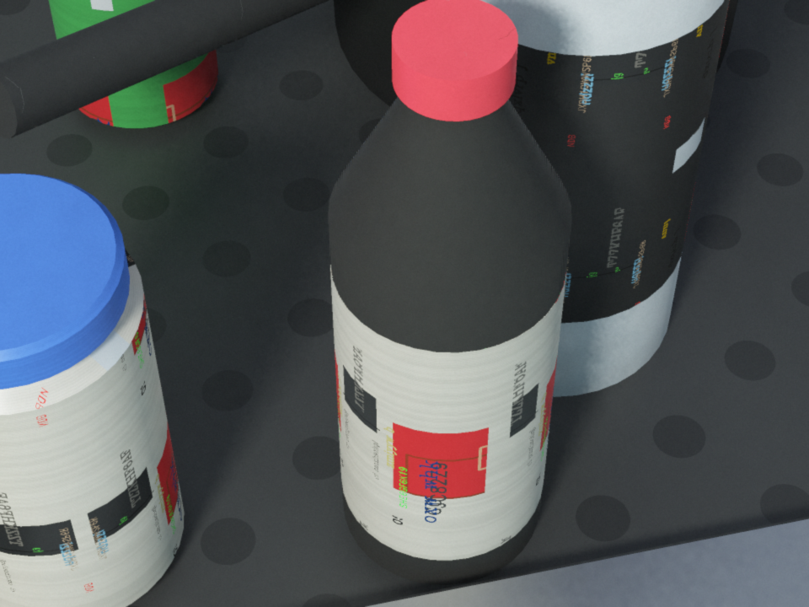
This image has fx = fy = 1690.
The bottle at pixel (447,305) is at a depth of 42.8 cm.
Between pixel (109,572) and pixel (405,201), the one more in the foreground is pixel (405,201).
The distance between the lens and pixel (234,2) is 55.1 cm.
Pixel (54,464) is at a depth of 45.5 cm.
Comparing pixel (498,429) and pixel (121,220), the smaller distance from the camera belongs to pixel (498,429).
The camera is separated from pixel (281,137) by 66.2 cm.
